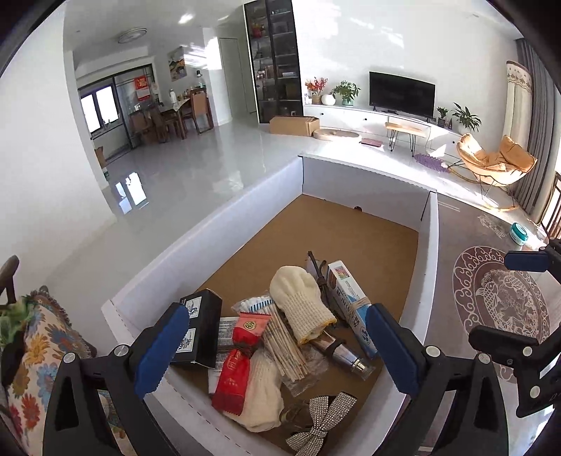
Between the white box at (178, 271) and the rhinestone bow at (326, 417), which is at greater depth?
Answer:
the white box
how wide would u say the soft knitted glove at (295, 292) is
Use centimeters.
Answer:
5.9 centimeters
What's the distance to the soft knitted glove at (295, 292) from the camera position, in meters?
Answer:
0.294 meters
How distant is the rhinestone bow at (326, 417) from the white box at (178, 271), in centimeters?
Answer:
27.1 centimeters
